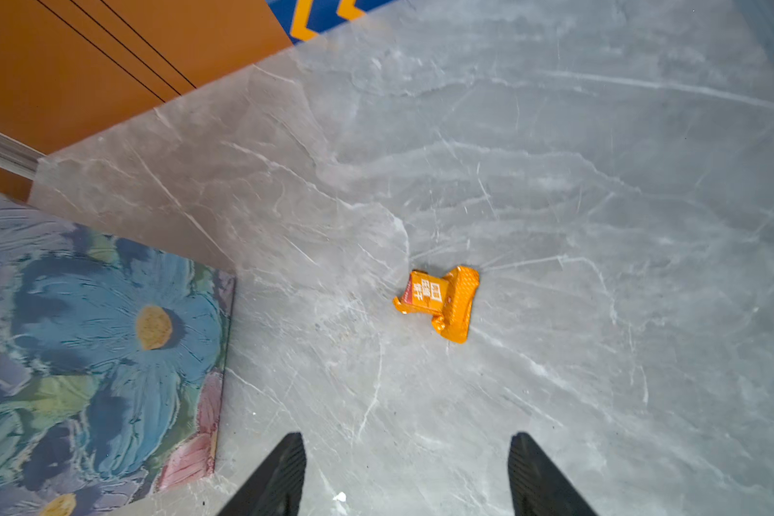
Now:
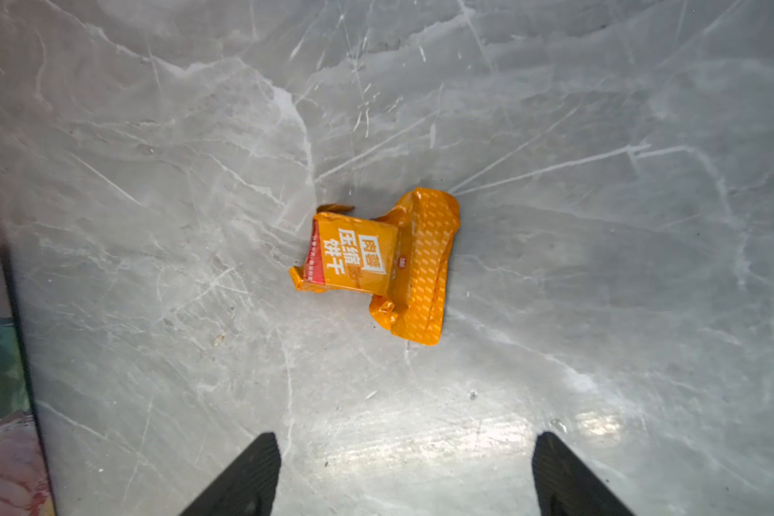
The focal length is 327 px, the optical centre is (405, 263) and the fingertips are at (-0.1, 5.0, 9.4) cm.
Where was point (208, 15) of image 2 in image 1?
[367, 184]
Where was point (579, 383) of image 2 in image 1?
[537, 370]
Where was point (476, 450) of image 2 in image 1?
[482, 406]
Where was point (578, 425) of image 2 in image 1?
[537, 393]
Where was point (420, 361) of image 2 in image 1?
[454, 353]
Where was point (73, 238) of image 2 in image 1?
[274, 277]
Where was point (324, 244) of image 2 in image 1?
[414, 285]
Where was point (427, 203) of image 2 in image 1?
[464, 273]
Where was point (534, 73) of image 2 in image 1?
[515, 222]
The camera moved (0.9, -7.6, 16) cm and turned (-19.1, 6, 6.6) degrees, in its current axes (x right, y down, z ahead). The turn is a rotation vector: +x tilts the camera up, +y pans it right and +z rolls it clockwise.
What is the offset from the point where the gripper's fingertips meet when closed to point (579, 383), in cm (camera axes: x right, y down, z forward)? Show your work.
Same point in image 1: (537, 370)
Lens distortion: small
Without the rotation = (537, 370) rotated by (19.1, -6, -6.6) degrees = (498, 243)
Parallax in y = 243 − 383 = -140 px
Pixels from centre = 243 − 263 = -20 px
Depth = (focal length × move down − pixels from centre × move ahead) ÷ parallax = (327 × (-7.6) − (-20) × 16) ÷ (-140) = (-2485.2 − (-320)) ÷ (-140) = -2165.2 ÷ (-140) = 15.5 cm
Right of the camera ≈ 8.3 cm
Down from the camera ≈ 5.3 cm
From the fingertips = (right, down, depth) − fingertips = (8.3, 5.3, 15.5) − (-0.1, 5.0, 9.4) = (8.4, 0.3, 6.1) cm
Is that point where the fingertips would close? no
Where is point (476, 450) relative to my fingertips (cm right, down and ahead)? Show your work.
Same point in image 1: (482, 406)
Lens distortion: small
Without the rotation = (482, 406) rotated by (19.1, -6, -6.6) degrees = (450, 281)
Parallax in y = 281 − 450 = -169 px
Pixels from centre = 281 − 263 = 18 px
Depth = (focal length × move down − pixels from centre × move ahead) ÷ parallax = (327 × (-7.6) − 18 × 16) ÷ (-169) = (-2485.2 − 288) ÷ (-169) = -2773.2 ÷ (-169) = 16.4 cm
Right of the camera ≈ 3.6 cm
Down from the camera ≈ 8.8 cm
From the fingertips = (right, down, depth) − fingertips = (3.6, 8.8, 16.4) − (-0.1, 5.0, 9.4) = (3.7, 3.8, 7.0) cm
Is that point where the fingertips would close? no
